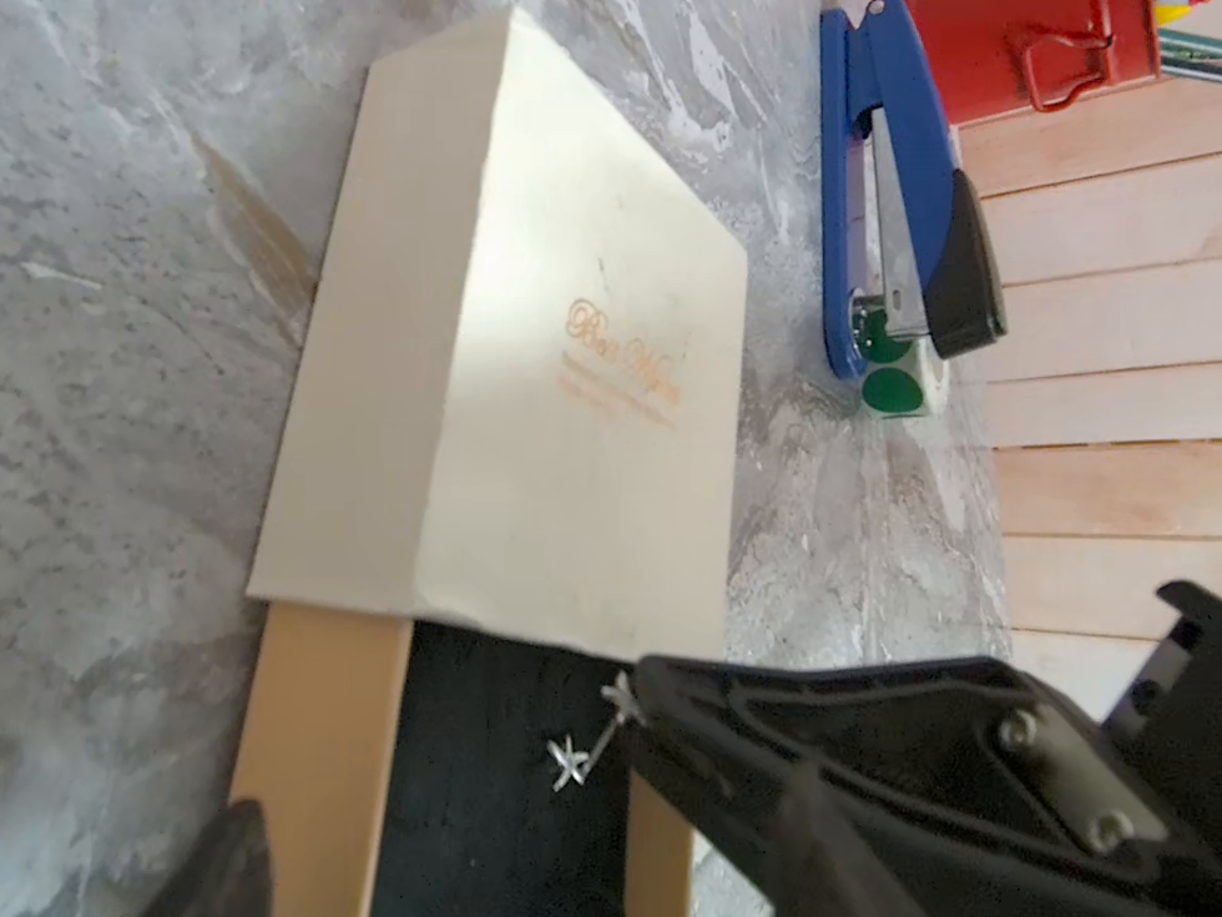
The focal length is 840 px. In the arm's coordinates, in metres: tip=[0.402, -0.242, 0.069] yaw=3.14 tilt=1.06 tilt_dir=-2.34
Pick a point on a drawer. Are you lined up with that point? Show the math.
Drawer: pixel (326, 811)
Where the gripper would land, going straight down: (384, 785)
Error right in the image ≈ -0.005 m
Error up in the image ≈ -0.003 m
Image right, in the arm's axes = (cos(yaw), sin(yaw)) = (cos(3.14), sin(3.14)) = (-1.000, 0.002)
Image up, in the arm's axes = (-sin(yaw), cos(yaw)) = (-0.002, -1.000)
Move = error right × image right + error up × image up = -0.005 × (-1.000, 0.002) + (-0.003) × (-0.002, -1.000) = (0.005, 0.003) m
New position = tip + move = (0.402, -0.242) + (0.005, 0.003) = (0.407, -0.239) m
Length of the move = √(0.005² + 0.003²) = 0.006 m
Lined up (within 0.02 m)? 0.006 < 0.02, so yes
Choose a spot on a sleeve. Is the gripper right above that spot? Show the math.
Sleeve: pixel (511, 361)
Where the gripper would land, going straight down: (384, 785)
Error right in the image ≈ 0.016 m
Error up in the image ≈ 0.053 m
Image right, in the arm's axes = (cos(yaw), sin(yaw)) = (cos(3.14), sin(3.14)) = (-1.000, 0.002)
Image up, in the arm's axes = (-sin(yaw), cos(yaw)) = (-0.002, -1.000)
Move = error right × image right + error up × image up = 0.016 × (-1.000, 0.002) + 0.053 × (-0.002, -1.000) = (-0.016, -0.053) m
New position = tip + move = (0.402, -0.242) + (-0.016, -0.053) = (0.386, -0.295) m
Length of the move = √((-0.016)² + (-0.053)²) = 0.055 m
Lined up (within 0.02 m)? 0.055 ≥ 0.02, so no
